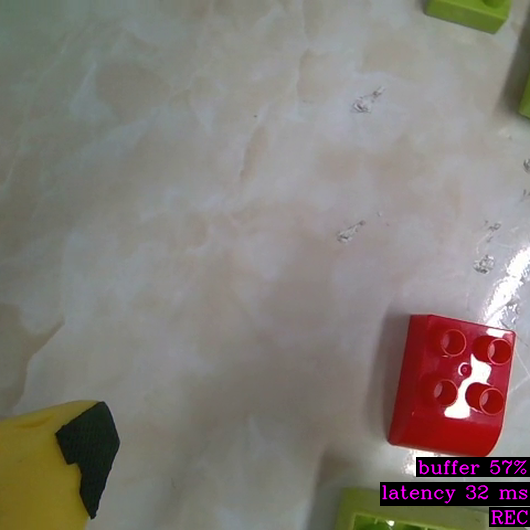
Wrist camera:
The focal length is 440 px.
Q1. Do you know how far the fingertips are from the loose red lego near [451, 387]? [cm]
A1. The straight-line distance between the gripper tips and the loose red lego near [451, 387] is 6.4 cm.

